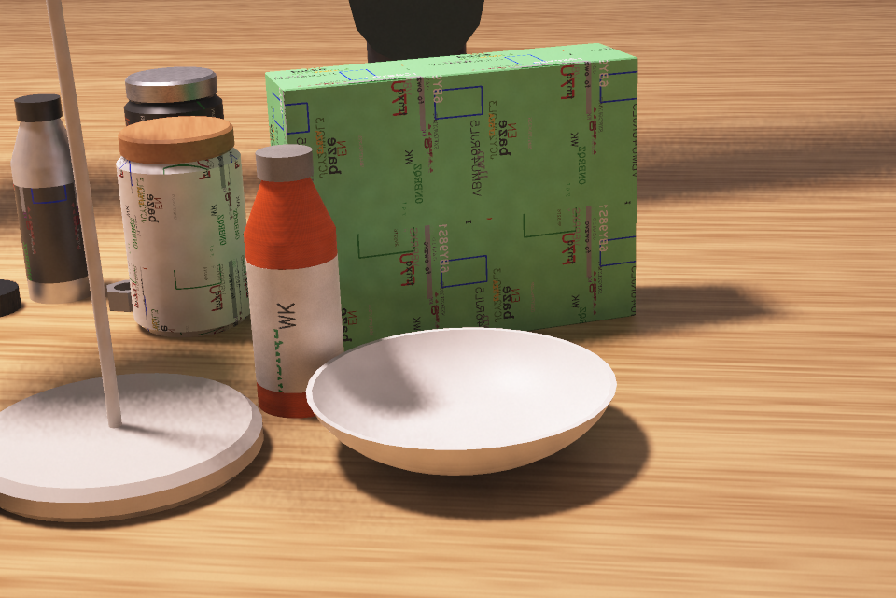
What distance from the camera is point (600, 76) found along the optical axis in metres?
0.842

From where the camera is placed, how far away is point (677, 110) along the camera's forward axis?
1475mm

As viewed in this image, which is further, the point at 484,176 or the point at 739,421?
the point at 484,176

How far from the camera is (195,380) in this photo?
77.8cm

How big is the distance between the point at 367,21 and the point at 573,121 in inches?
9.86

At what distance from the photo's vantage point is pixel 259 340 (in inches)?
30.07

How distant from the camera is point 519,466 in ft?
2.245

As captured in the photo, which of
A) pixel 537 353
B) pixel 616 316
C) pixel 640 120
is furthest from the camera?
pixel 640 120

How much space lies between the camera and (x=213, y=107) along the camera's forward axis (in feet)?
3.085

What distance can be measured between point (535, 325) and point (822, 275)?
0.220m

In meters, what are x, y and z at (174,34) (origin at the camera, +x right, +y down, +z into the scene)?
(-0.410, -0.396, 2.101)

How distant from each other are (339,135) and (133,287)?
18.5cm

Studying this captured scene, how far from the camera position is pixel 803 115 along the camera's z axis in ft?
4.700

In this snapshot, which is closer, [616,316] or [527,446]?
[527,446]

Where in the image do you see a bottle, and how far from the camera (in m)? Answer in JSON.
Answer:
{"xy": [290, 280], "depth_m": 0.743}

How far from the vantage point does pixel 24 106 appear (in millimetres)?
926

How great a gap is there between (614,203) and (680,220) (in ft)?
0.782

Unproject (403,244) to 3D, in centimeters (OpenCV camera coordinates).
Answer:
(-2.6, -3.3, 83.8)
